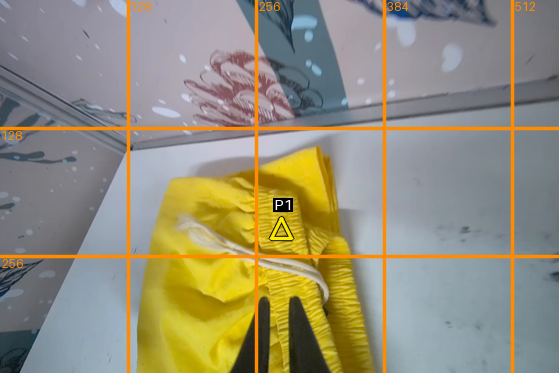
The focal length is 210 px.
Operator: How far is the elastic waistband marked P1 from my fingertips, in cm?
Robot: 11.9 centimeters
